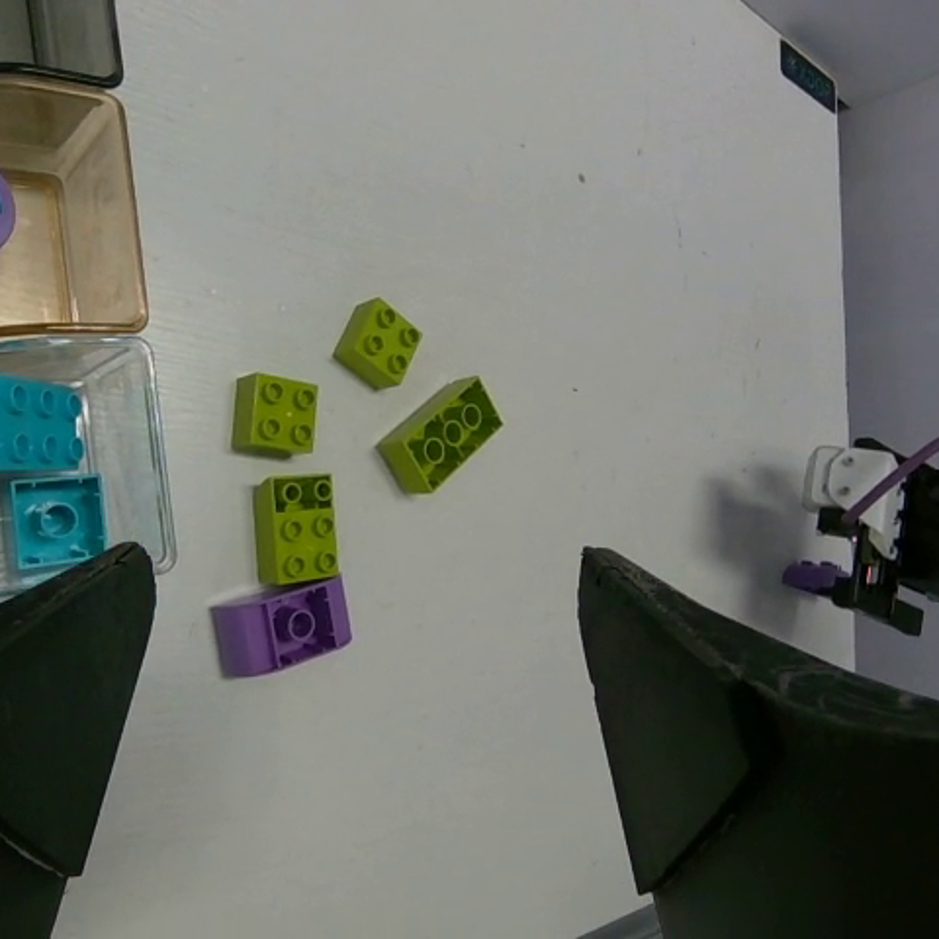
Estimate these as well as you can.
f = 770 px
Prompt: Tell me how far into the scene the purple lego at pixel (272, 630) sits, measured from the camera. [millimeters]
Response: 329 millimeters

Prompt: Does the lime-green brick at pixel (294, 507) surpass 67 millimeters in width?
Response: nope

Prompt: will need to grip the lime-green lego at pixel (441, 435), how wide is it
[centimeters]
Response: 3.7 centimeters

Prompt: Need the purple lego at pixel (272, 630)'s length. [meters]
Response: 0.057 meters

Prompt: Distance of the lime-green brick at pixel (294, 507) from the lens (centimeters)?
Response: 34.9 centimeters

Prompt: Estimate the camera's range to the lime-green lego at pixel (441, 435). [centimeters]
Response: 39.4 centimeters

